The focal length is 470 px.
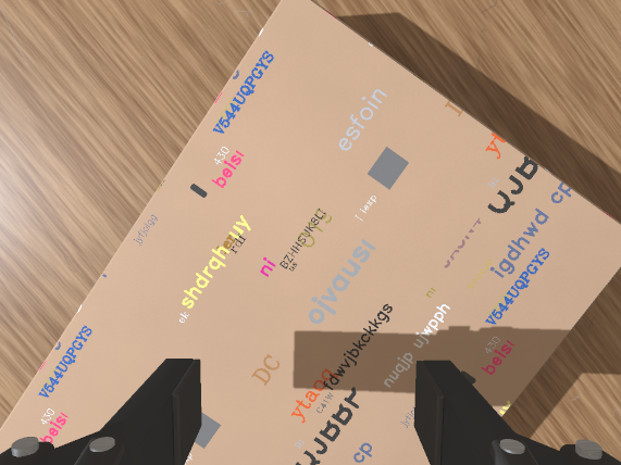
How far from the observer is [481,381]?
17.3 centimetres

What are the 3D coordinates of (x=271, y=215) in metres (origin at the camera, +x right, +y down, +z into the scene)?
(-0.014, -0.006, 0.169)

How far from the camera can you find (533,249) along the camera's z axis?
0.168 meters

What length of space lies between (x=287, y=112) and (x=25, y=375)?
16.9 centimetres

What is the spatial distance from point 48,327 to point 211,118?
0.410ft

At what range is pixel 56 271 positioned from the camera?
0.684 feet

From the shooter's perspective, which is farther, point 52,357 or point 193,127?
point 193,127

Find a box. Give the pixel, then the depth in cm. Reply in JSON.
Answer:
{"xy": [327, 275], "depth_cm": 17.1}

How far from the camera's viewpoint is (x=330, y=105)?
6.50 inches

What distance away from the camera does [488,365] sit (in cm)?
17.2

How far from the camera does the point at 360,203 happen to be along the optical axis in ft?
0.551

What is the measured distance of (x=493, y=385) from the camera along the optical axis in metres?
0.173

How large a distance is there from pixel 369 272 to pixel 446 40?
10.3 centimetres

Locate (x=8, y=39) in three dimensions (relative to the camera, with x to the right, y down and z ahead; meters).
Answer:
(-0.127, -0.081, 0.200)

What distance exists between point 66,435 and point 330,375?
0.339 feet

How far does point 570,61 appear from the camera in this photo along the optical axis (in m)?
0.194

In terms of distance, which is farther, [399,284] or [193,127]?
[193,127]
